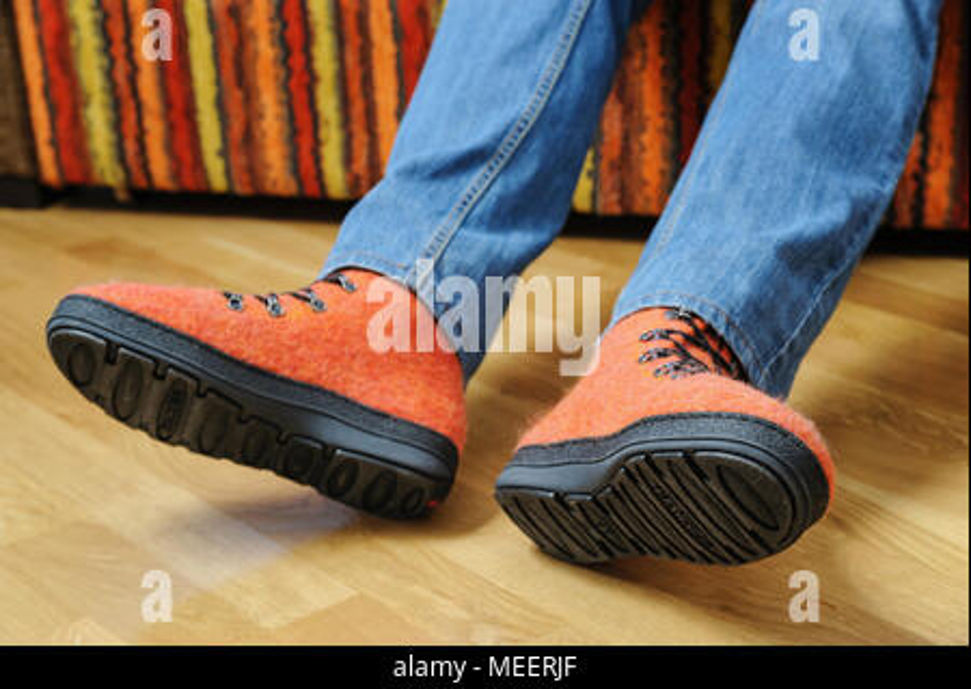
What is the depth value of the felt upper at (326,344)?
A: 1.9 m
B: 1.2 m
B

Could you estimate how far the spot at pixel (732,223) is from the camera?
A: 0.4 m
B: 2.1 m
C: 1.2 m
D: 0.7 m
C

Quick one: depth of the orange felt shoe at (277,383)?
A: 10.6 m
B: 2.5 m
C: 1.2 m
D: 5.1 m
C

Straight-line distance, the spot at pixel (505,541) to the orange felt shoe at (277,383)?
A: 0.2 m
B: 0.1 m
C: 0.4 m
A

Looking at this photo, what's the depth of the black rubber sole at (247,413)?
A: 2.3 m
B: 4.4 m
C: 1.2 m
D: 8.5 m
C

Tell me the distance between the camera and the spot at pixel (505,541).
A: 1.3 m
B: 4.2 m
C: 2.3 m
A

